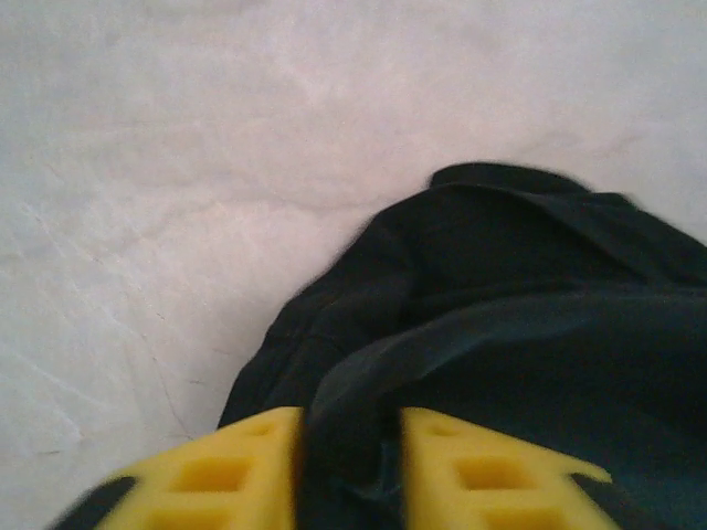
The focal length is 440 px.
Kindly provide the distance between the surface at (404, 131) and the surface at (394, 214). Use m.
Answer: approx 0.051 m
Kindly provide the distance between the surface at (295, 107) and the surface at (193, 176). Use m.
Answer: approx 0.066 m
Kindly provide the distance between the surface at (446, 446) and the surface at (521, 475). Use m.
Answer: approx 0.012 m
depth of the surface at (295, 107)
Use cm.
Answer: That's 23.6 cm.
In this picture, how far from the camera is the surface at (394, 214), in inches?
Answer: Depth: 9.5 in.
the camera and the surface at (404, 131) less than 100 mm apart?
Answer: No
